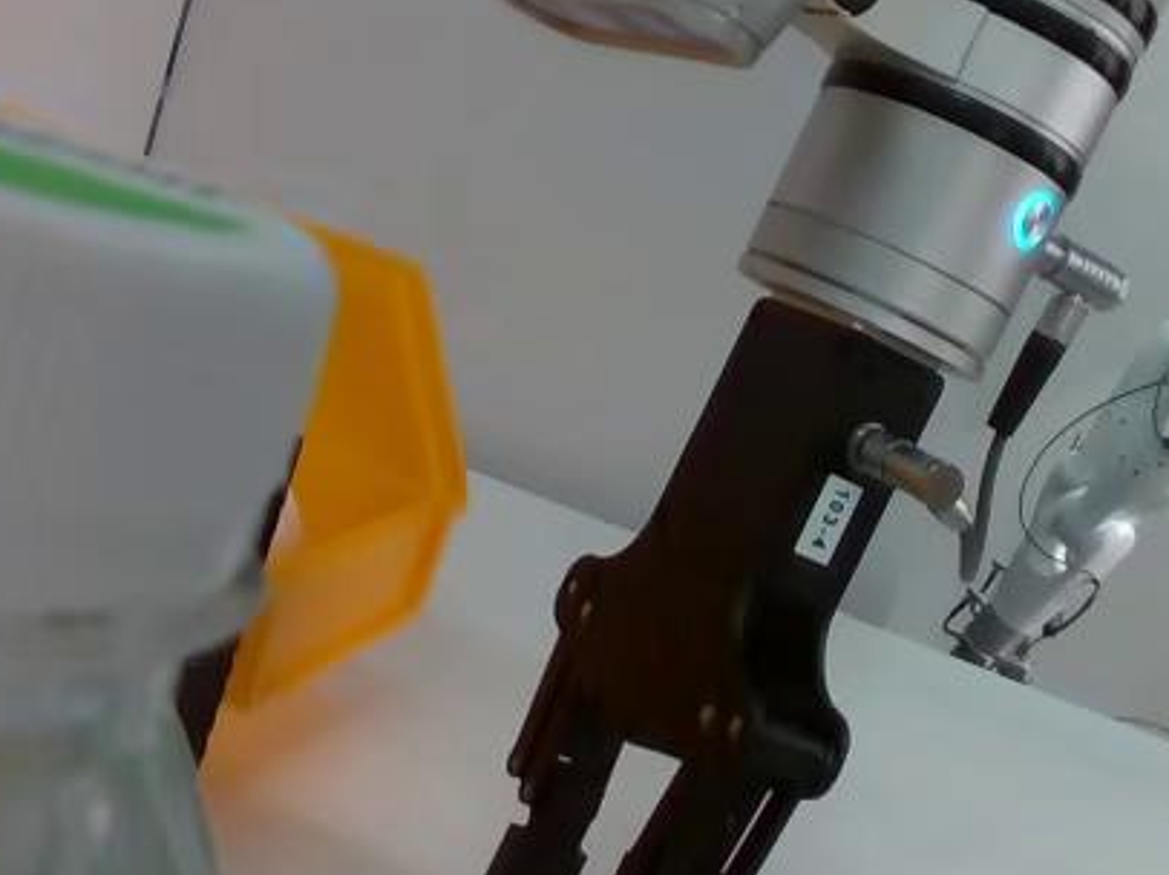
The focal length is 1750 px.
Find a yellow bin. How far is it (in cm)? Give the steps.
Pixel: (378, 479)
Edge pixels: (337, 659), (395, 258)
Apparent size = √((395 − 337)² + (659 − 258)²) = 405 px
Real size ≈ 11.6 cm
Distance from the camera = focal length × real size ÷ apparent size = 1750 × 11.6 ÷ 405 = 50.1 cm
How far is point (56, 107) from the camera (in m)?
0.739
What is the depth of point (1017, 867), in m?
0.541
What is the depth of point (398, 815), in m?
0.441
